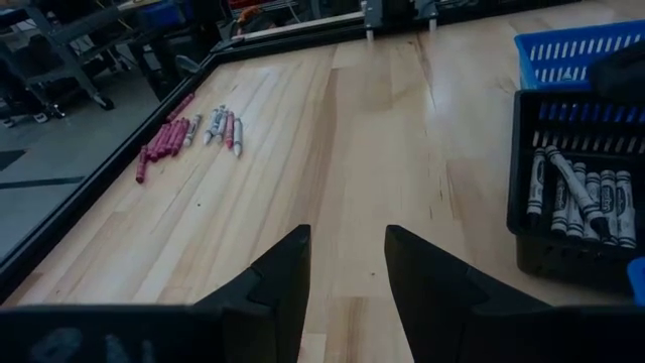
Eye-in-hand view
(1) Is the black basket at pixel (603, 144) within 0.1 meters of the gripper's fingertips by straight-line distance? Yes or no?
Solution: no
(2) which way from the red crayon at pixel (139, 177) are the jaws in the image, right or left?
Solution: right
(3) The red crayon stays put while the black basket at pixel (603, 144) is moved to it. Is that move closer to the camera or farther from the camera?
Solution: farther
